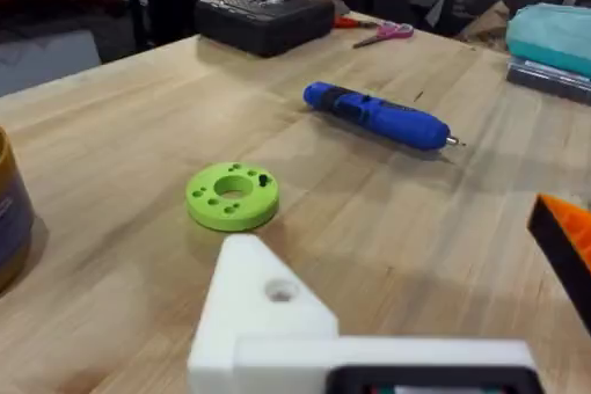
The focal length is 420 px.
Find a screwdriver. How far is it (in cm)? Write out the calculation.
Location: (398, 122)
Edges: (305, 92), (459, 143)
Span in pixels = √((459 − 305)² + (143 − 92)²) = 162 px
Actual span ≈ 21.8 cm
Depth = focal length × actual span / span in pixels = 420 × 21.8 / 162 = 56.5 cm
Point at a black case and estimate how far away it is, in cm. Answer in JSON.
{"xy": [271, 21], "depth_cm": 69.9}
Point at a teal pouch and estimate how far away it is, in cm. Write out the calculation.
Location: (585, 41)
Edges: (572, 71), (589, 9)
Span in pixels = √((589 − 572)² + (71 − 9)²) = 64 px
Actual span ≈ 10.8 cm
Depth = focal length × actual span / span in pixels = 420 × 10.8 / 64 = 70.9 cm
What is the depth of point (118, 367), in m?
0.280
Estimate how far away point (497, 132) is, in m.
0.609
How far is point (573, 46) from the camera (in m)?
0.736
